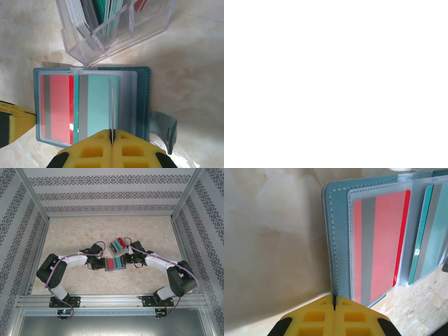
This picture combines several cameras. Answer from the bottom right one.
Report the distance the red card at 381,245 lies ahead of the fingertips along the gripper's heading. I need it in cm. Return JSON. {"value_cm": 1.9}
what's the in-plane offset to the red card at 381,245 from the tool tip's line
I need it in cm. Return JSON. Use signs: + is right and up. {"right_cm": 3.2, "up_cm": 3.5}
